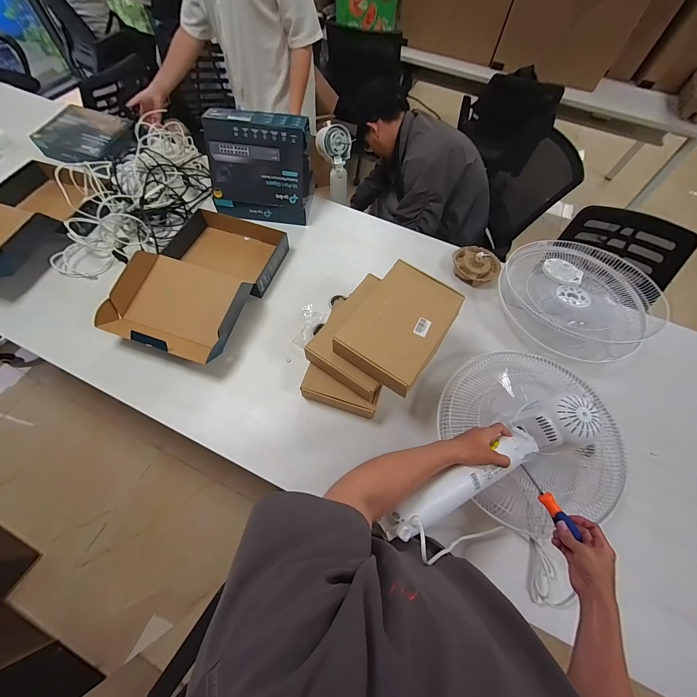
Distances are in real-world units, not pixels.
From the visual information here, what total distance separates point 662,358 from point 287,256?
46.35 inches

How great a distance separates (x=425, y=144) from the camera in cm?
103.4

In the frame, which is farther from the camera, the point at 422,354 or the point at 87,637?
the point at 87,637

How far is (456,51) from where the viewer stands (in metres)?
1.632

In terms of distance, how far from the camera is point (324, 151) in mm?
1142

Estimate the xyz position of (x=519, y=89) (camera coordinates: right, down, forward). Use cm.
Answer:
(83.5, -126.4, 145.4)

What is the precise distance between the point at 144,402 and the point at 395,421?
693mm

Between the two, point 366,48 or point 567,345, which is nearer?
point 567,345

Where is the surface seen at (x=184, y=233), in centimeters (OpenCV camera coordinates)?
(-55.6, -38.9, 100.9)

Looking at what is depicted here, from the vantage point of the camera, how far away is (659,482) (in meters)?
0.737

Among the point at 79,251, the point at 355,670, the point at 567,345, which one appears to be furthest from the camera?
the point at 79,251

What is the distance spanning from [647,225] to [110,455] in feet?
7.676

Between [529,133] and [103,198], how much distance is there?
1.986 m

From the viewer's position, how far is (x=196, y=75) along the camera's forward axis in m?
1.507

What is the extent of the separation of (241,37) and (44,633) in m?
2.190

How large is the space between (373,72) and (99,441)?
241.1cm

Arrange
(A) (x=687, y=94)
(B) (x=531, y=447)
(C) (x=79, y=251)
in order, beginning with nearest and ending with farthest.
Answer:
(B) (x=531, y=447)
(C) (x=79, y=251)
(A) (x=687, y=94)

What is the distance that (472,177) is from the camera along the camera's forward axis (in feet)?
3.646

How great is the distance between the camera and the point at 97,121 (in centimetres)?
118.7

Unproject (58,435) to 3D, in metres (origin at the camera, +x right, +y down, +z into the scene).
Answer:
(-1.399, 0.422, 1.437)

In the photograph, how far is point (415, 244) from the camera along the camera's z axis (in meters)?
1.083

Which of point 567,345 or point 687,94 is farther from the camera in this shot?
point 687,94

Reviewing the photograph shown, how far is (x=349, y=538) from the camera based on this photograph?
12.59 inches
